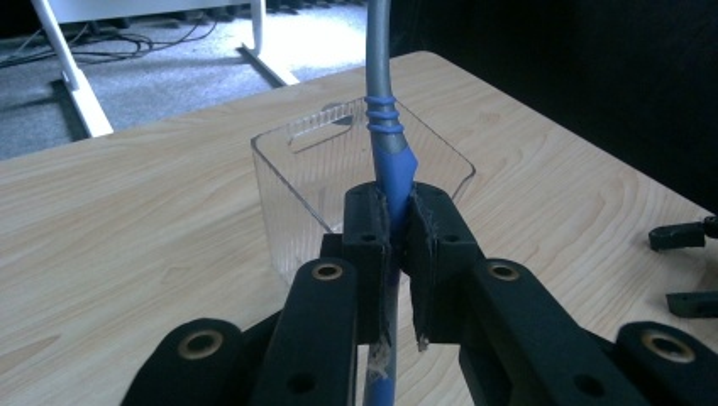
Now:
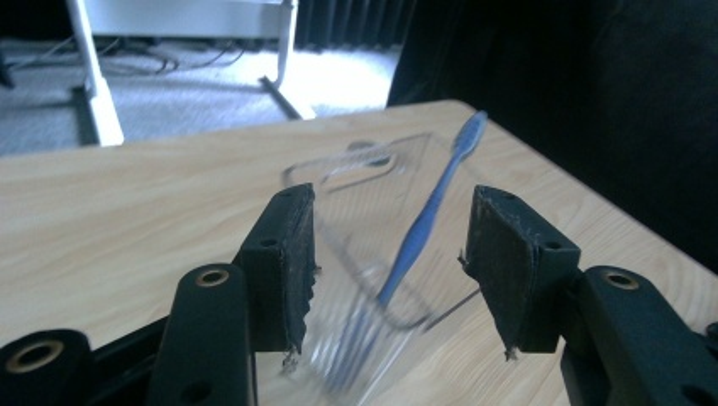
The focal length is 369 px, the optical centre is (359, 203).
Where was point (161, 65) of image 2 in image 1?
[135, 47]
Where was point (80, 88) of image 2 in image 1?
[59, 81]
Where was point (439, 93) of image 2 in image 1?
[419, 41]
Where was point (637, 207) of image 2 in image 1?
[621, 133]
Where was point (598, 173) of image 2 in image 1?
[582, 104]
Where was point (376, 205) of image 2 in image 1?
[343, 160]
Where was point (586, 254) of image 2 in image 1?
[549, 182]
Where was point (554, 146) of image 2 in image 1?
[538, 82]
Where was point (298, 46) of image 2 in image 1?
[272, 9]
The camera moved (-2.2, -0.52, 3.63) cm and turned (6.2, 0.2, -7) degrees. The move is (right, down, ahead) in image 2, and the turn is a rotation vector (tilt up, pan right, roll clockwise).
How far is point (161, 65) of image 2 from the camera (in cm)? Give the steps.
Same point in image 1: (135, 47)
Lens distortion: small
Without the rotation = (135, 47) rotated by (-6.2, -0.2, 7) degrees = (160, 67)
Disparity in y = 67 - 65 = 2 px, too small to triangulate
Estimated depth ≈ 170.9 cm
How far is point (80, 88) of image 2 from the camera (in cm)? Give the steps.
Same point in image 1: (59, 81)
Lens distortion: small
Without the rotation = (59, 81) rotated by (-6.2, -0.2, 7) degrees = (81, 89)
Disparity in x = 81 - 80 = 1 px, too small to triangulate
Estimated depth ≈ 145.7 cm
